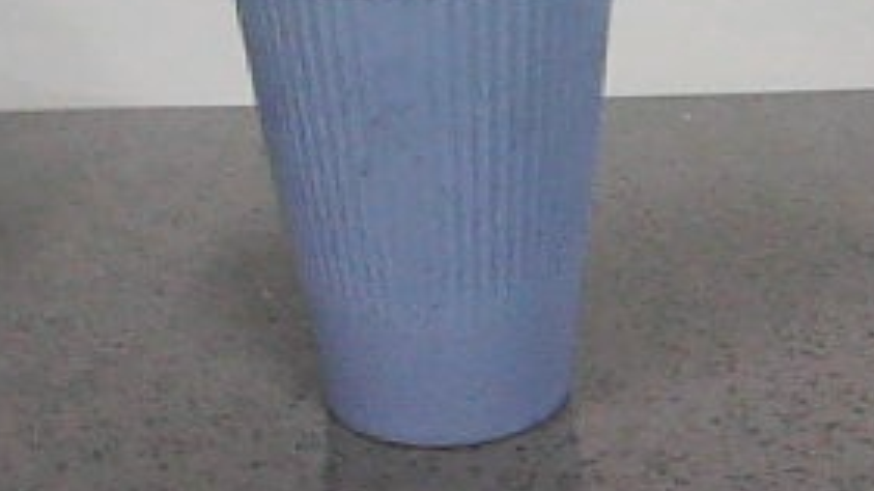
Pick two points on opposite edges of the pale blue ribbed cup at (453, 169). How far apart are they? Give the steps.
Physical span: about 6.5 cm
Edges: (272, 169), (592, 169)
Apparent span = 592 - 272 = 320 px
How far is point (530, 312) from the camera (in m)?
0.320
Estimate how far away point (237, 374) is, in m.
0.368
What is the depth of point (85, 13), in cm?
56.8
